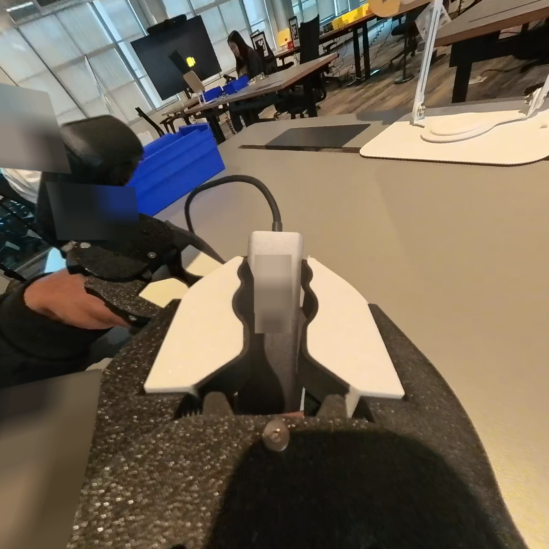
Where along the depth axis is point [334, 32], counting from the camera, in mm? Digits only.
3495
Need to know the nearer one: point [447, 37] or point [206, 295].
point [206, 295]
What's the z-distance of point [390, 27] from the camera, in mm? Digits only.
4351
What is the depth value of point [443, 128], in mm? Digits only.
327
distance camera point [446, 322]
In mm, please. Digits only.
166
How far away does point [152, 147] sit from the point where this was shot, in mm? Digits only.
635
